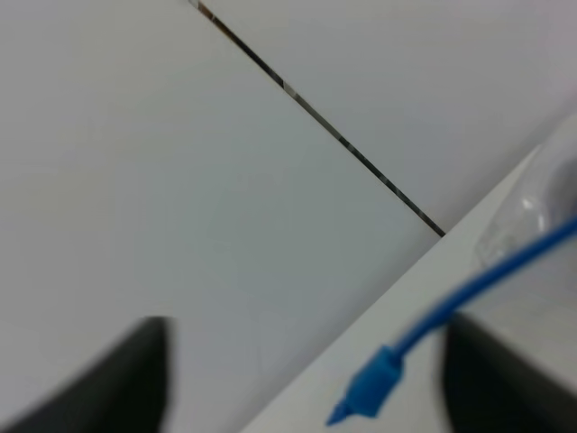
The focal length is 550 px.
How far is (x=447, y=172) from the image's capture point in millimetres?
422

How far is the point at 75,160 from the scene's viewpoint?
393 mm

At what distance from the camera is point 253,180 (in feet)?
1.367

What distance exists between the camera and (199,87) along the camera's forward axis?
395 mm

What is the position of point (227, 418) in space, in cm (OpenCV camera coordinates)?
(-5.0, 17.2, 46.4)

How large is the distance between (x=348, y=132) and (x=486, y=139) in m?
0.103

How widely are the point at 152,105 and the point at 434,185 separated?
219mm

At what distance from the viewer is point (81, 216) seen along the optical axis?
403mm

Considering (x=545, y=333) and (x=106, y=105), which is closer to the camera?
(x=545, y=333)

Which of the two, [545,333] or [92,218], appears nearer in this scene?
[545,333]

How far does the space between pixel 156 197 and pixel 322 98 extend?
14.3 centimetres

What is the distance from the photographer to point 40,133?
38.5 cm

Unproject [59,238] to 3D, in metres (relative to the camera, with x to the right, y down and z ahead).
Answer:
(-0.167, 0.019, 0.405)

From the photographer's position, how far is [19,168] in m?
0.389

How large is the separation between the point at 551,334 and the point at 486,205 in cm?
12.8

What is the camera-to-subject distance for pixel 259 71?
1.298 ft

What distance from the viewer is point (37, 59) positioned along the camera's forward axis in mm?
374

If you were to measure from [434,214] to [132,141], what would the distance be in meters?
0.235

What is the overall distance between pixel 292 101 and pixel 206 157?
0.076 meters

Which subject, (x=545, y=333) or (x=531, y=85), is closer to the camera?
(x=545, y=333)

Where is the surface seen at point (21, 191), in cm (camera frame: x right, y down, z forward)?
(-18.9, -1.5, 39.3)
